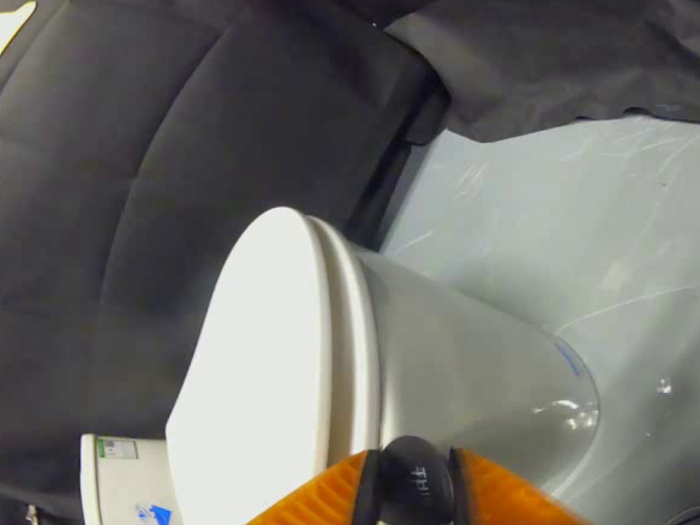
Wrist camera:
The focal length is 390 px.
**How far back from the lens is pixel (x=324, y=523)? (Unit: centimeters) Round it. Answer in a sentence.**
Seen from the camera, pixel (x=324, y=523) lies at a depth of 8 cm.

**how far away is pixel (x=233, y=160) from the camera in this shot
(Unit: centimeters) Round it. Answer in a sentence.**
The depth of pixel (x=233, y=160) is 68 cm.

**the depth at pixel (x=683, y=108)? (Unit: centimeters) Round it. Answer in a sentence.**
In this image, the depth of pixel (x=683, y=108) is roughly 38 cm.

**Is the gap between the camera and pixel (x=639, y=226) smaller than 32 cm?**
no

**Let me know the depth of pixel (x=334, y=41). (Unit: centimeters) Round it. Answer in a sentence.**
Looking through the camera, pixel (x=334, y=41) is about 65 cm away.

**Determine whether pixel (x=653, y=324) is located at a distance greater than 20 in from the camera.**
no

